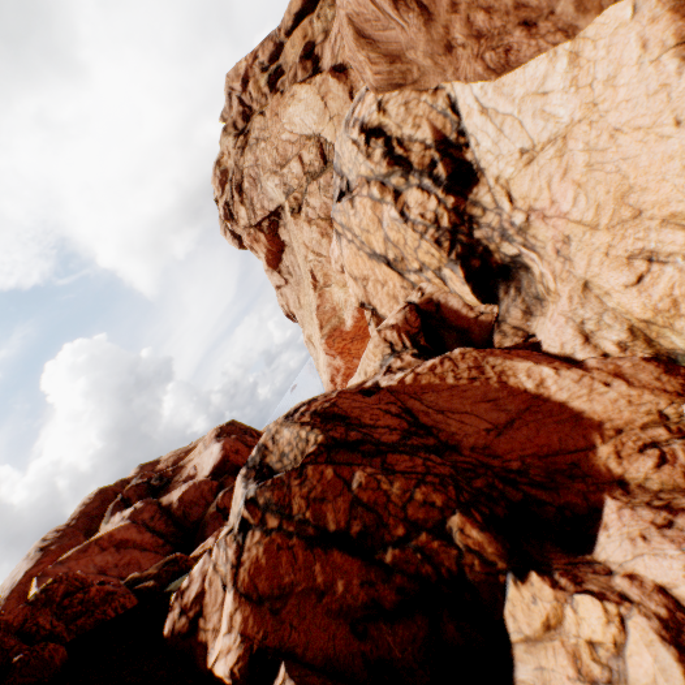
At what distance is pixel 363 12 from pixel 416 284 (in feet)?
28.3

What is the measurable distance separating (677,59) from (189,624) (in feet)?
44.6

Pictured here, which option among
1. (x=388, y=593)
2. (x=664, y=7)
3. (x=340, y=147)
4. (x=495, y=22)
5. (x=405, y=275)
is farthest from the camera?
(x=340, y=147)

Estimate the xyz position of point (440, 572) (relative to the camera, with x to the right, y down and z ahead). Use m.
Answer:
(1.52, 3.61, 7.01)

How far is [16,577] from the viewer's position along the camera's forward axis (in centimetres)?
4271

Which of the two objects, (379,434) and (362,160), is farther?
(362,160)

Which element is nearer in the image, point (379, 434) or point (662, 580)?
point (662, 580)

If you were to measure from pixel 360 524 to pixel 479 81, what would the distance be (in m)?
11.7

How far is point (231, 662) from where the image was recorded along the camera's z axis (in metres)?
7.14

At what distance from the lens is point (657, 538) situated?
19.1 feet

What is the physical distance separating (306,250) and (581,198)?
65.3ft

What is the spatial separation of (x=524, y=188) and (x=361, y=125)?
671 cm

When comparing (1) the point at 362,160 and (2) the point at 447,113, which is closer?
(2) the point at 447,113

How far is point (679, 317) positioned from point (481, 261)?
5156 millimetres

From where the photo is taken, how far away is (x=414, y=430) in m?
9.45

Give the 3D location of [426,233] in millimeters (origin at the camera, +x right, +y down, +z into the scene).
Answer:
(2532, -3377, 12787)

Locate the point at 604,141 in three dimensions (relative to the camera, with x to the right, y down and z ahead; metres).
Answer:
(5.50, -4.28, 8.92)

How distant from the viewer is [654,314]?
8.27m

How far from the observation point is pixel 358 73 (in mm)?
16039

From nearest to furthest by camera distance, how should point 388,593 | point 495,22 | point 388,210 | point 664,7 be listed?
point 388,593
point 664,7
point 495,22
point 388,210

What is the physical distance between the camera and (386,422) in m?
9.55

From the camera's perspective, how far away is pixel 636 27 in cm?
797

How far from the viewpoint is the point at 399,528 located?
744 cm
